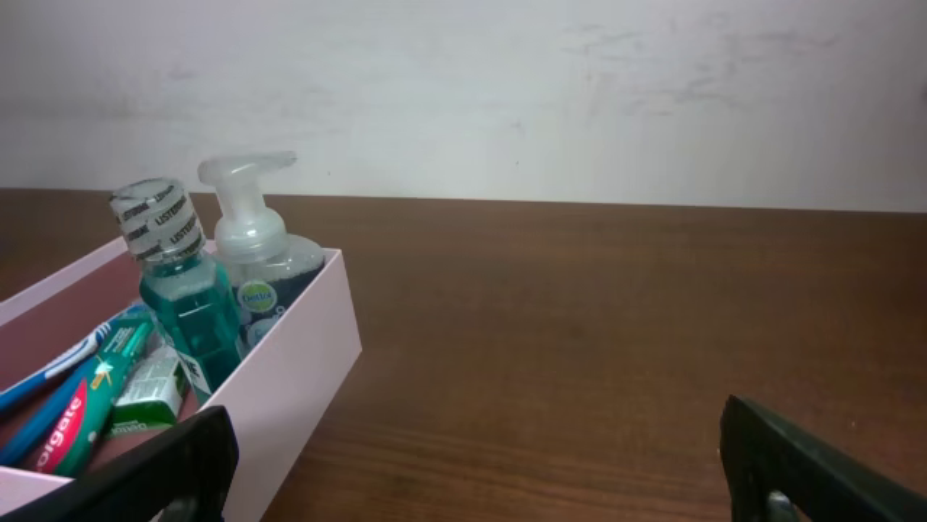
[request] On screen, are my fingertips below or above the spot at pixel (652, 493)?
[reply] above
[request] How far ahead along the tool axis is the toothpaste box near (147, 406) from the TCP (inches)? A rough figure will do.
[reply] 6 in
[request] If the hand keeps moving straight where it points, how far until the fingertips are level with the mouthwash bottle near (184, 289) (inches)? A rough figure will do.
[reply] 5 in
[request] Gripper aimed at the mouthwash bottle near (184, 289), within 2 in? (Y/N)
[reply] N
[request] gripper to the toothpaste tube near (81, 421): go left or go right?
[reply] left
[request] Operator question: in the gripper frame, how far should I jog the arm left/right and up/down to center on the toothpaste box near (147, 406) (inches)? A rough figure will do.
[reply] 8 in left, 6 in down
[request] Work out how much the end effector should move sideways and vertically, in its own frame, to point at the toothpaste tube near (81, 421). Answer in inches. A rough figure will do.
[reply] 9 in left, 5 in down
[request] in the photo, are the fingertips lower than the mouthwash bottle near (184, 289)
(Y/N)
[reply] Y
